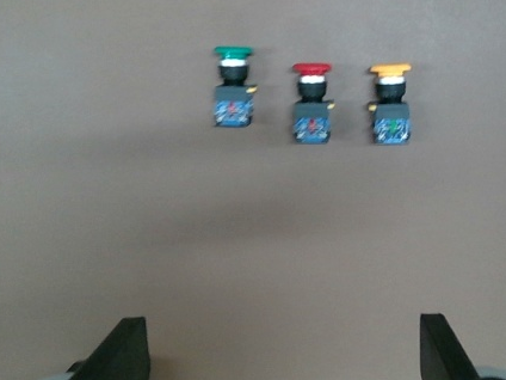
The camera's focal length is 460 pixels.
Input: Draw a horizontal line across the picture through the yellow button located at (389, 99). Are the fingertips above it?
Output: no
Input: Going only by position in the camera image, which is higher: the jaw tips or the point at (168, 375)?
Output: the jaw tips
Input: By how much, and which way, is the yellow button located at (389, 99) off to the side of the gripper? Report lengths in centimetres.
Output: right 8.8 centimetres
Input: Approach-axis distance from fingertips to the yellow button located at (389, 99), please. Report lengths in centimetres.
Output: 30.5 centimetres
